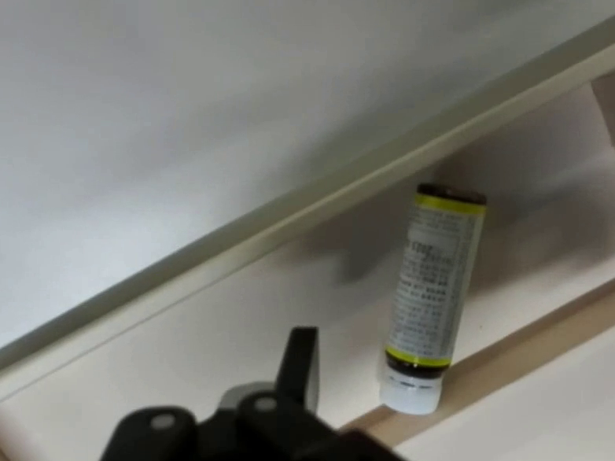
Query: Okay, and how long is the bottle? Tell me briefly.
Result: It measures roughly 8.0 centimeters.
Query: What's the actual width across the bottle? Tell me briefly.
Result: I'd estimate 2.3 centimeters.
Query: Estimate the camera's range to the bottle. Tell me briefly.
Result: Roughly 19.0 centimeters from the viewpoint.
